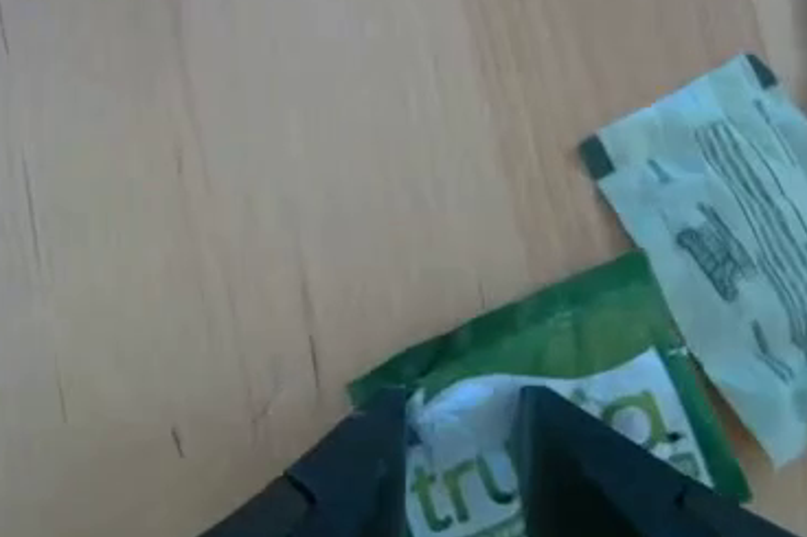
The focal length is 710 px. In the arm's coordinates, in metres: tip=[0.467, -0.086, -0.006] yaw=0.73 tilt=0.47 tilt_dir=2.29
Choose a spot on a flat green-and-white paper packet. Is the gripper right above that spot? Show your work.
Flat green-and-white paper packet: pixel (472, 481)
Where the gripper would land: (442, 422)
Gap right in the image ~ 0.004 m
Gap up in the image ~ -0.009 m
Image right, in the arm's axes = (cos(yaw), sin(yaw)) = (cos(0.73), sin(0.73)) = (0.745, 0.667)
Image up, in the arm's axes = (-sin(yaw), cos(yaw)) = (-0.667, 0.745)
Move = gap right * image right + gap up * image up = 0.004 * (0.745, 0.667) + (-0.009) * (-0.667, 0.745) = (0.009, -0.004) m
New position = tip + move = (0.467, -0.086) + (0.009, -0.004) = (0.476, -0.090) m
Length of the move = sqrt(0.009**2 + (-0.004)**2) = 0.010 m
Lined up (within 0.02 m)? 0.010 < 0.02, so yes
